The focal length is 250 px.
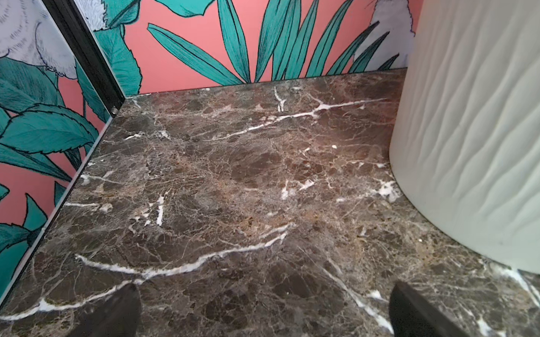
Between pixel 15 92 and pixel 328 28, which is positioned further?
pixel 328 28

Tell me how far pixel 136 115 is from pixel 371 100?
392 mm

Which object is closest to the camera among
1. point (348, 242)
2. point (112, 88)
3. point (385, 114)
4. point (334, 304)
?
point (334, 304)

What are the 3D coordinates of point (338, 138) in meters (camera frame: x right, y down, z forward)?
(0.095, -0.040, 0.358)

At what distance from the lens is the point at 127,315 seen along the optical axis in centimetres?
8.8

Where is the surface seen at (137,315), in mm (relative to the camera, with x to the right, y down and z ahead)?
(-49, 50, 96)

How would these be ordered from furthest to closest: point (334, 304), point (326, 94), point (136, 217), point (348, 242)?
1. point (326, 94)
2. point (136, 217)
3. point (348, 242)
4. point (334, 304)

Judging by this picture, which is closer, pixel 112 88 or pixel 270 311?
pixel 270 311

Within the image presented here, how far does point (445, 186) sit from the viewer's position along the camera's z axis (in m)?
0.23

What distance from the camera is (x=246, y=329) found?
8.80 inches

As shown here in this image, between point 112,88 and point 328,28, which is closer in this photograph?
point 328,28

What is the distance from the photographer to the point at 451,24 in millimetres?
172

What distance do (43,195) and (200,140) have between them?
231 mm

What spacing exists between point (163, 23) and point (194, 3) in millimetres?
65

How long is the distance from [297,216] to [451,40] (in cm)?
19.7

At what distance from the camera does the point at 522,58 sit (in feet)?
0.47

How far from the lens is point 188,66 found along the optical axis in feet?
1.55

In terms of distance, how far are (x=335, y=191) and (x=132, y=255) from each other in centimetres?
23.1

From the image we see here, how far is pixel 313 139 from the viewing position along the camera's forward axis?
0.36 metres

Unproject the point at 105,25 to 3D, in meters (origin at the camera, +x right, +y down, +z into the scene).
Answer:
(-0.284, -0.231, 0.417)

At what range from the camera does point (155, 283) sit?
252mm

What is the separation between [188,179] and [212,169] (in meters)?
0.03

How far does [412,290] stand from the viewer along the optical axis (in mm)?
91
